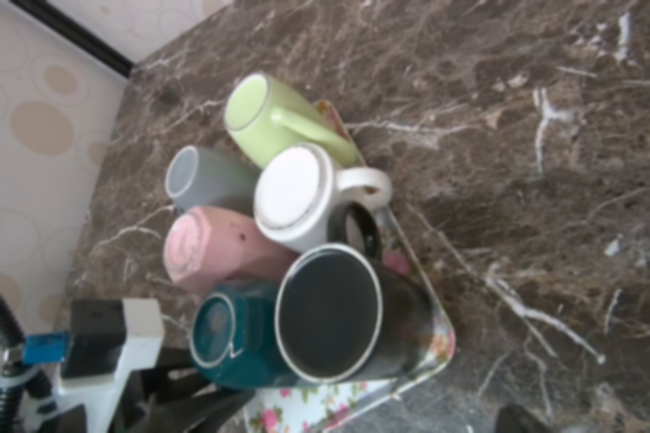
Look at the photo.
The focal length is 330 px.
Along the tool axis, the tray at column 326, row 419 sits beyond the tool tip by 128 millimetres.
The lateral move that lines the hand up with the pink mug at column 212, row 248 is 99 millimetres to the left.
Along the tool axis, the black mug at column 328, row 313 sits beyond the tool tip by 99 millimetres.
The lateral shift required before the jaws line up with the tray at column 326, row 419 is 8 millimetres to the left.
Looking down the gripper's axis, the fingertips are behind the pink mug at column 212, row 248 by 177 millimetres.
